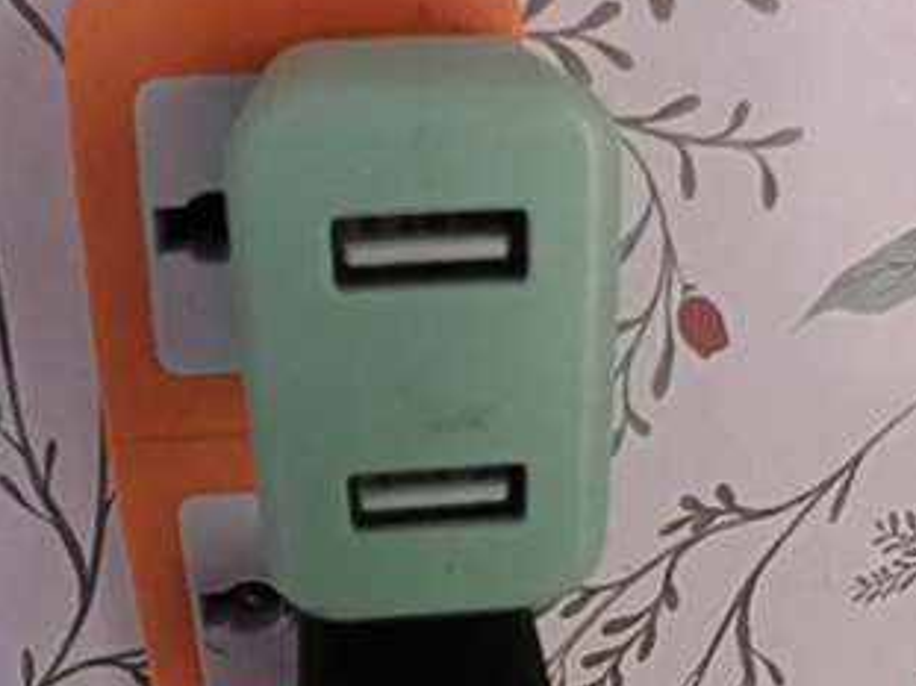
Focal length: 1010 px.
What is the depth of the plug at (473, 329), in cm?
6.5
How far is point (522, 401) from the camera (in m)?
0.067
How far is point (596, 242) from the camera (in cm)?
6.3
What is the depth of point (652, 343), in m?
0.149
